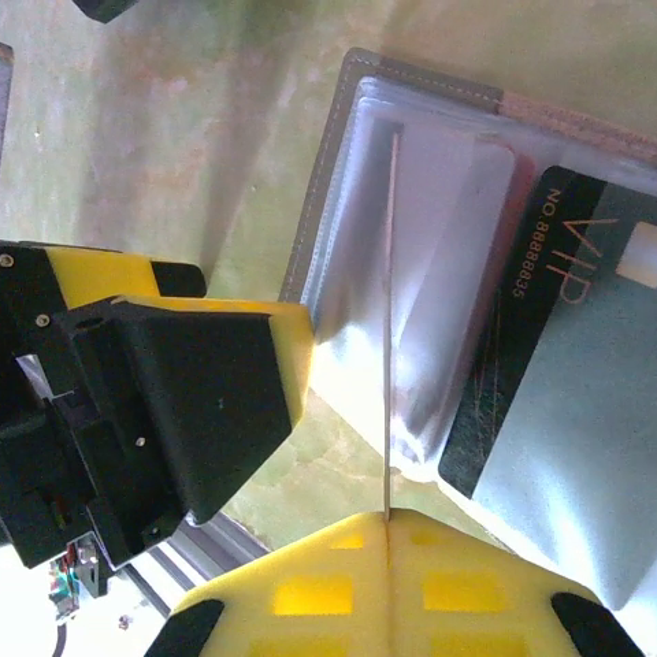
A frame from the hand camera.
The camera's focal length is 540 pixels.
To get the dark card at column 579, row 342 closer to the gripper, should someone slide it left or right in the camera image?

left

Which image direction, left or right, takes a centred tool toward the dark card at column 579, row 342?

right

